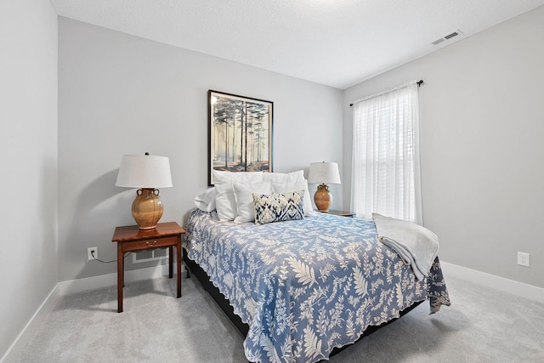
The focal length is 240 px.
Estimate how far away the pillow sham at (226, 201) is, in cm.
249.8
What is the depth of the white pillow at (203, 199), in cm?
272.3
